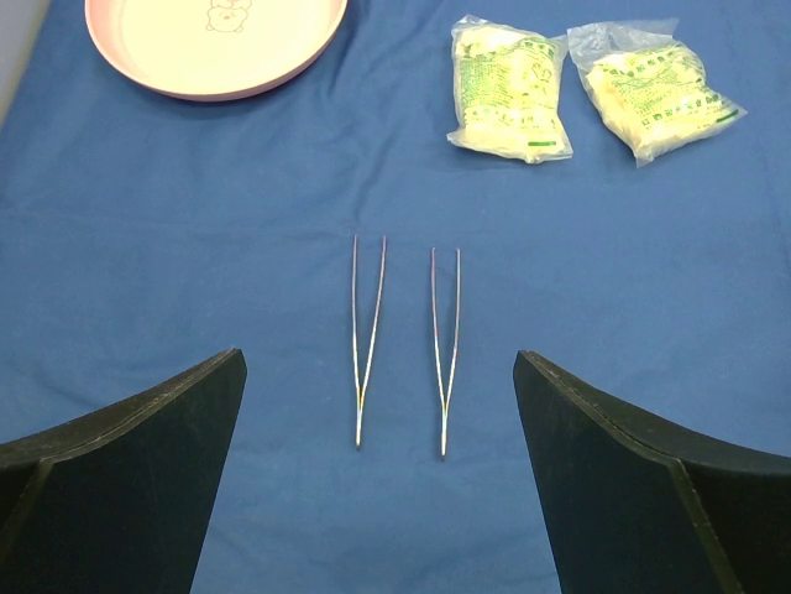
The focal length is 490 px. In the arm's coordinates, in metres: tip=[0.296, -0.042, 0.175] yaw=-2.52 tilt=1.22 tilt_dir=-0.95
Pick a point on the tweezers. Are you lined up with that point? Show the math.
Tweezers: pixel (361, 389)
Going straight down, the gripper lands at: (388, 420)
Error right in the image ≈ -0.017 m
Error up in the image ≈ 0.019 m
Image right, in the arm's axes = (cos(yaw), sin(yaw)) = (cos(-2.52), sin(-2.52)) = (-0.813, -0.582)
Image up, in the arm's axes = (-sin(yaw), cos(yaw)) = (0.582, -0.813)
Move = error right · image right + error up · image up = -0.017 · (-0.813, -0.582) + 0.019 · (0.582, -0.813) = (0.025, -0.006) m
Target = tip + move = (0.296, -0.042) + (0.025, -0.006) = (0.321, -0.048) m
Distance to move = √(0.025² + (-0.006)²) = 0.026 m
Lined up (within 0.02 m)? 0.026 ≥ 0.02, so no
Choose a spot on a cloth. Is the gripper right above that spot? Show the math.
Cloth: pixel (177, 232)
Going straight down, the gripper lands at: (388, 420)
Error right in the image ≈ -0.146 m
Error up in the image ≈ 0.126 m
Image right, in the arm's axes = (cos(yaw), sin(yaw)) = (cos(-2.52), sin(-2.52)) = (-0.813, -0.582)
Image up, in the arm's axes = (-sin(yaw), cos(yaw)) = (0.582, -0.813)
Move = error right · image right + error up · image up = -0.146 · (-0.813, -0.582) + 0.126 · (0.582, -0.813) = (0.192, -0.017) m
Target = tip + move = (0.296, -0.042) + (0.192, -0.017) = (0.488, -0.059) m
Distance to move = √(0.192² + (-0.017)²) = 0.193 m
Lined up (within 0.02 m)? 0.193 ≥ 0.02, so no
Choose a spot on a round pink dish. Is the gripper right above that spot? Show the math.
Round pink dish: pixel (199, 50)
Going straight down, the gripper lands at: (388, 420)
Error right in the image ≈ -0.152 m
Error up in the image ≈ 0.289 m
Image right, in the arm's axes = (cos(yaw), sin(yaw)) = (cos(-2.52), sin(-2.52)) = (-0.813, -0.582)
Image up, in the arm's axes = (-sin(yaw), cos(yaw)) = (0.582, -0.813)
Move = error right · image right + error up · image up = -0.152 · (-0.813, -0.582) + 0.289 · (0.582, -0.813) = (0.292, -0.146) m
Target = tip + move = (0.296, -0.042) + (0.292, -0.146) = (0.588, -0.188) m
Distance to move = √(0.292² + (-0.146)²) = 0.326 m
Lined up (within 0.02 m)? 0.326 ≥ 0.02, so no
